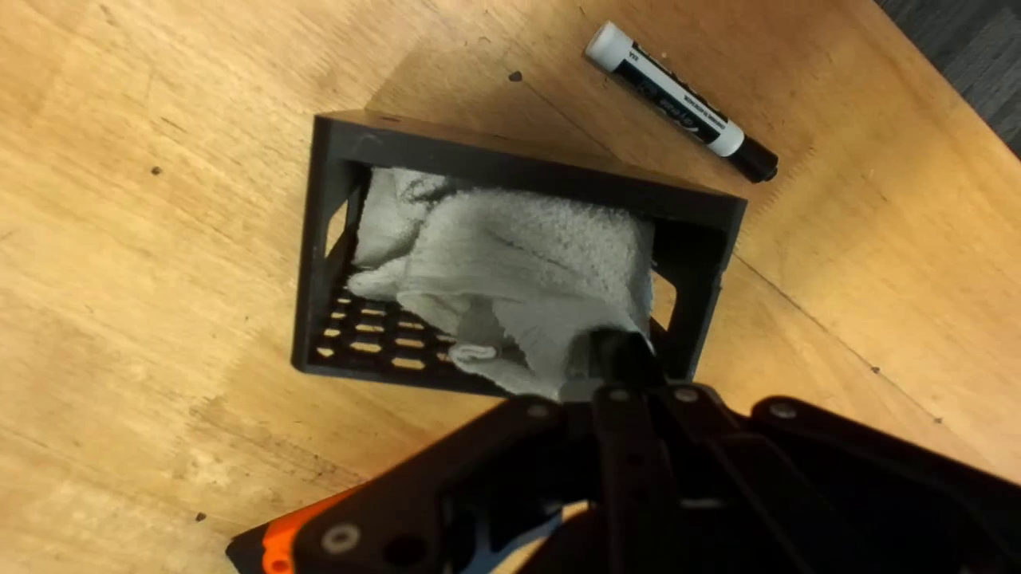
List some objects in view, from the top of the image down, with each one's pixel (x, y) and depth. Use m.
1. black and white marker: [610, 49]; 0.276 m
2. black plastic basket: [339, 333]; 0.208 m

